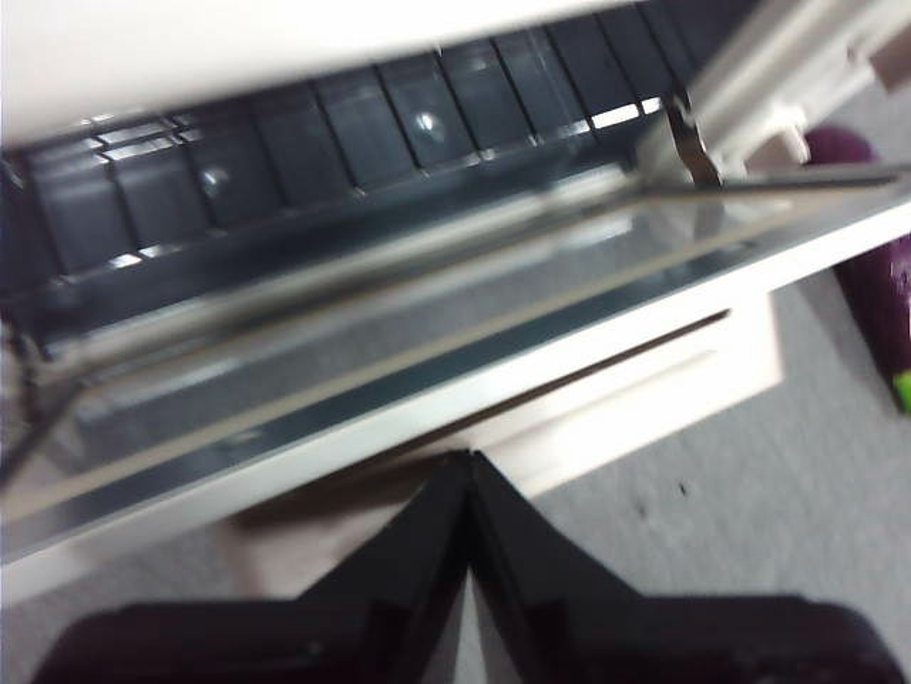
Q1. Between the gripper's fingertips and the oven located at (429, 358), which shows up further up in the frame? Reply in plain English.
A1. The oven located at (429, 358) is further up in the frame.

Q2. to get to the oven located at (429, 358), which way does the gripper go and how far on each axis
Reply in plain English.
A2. Go 0.008 metres to the left, 0.024 metres up and 0.011 metres forward.

